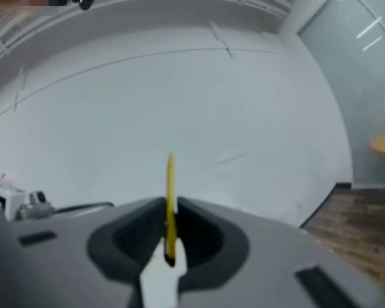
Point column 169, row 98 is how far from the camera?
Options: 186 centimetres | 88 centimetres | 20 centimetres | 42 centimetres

88 centimetres

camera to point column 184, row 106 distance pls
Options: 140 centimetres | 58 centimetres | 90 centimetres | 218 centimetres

90 centimetres

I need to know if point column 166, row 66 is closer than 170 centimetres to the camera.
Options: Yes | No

Yes

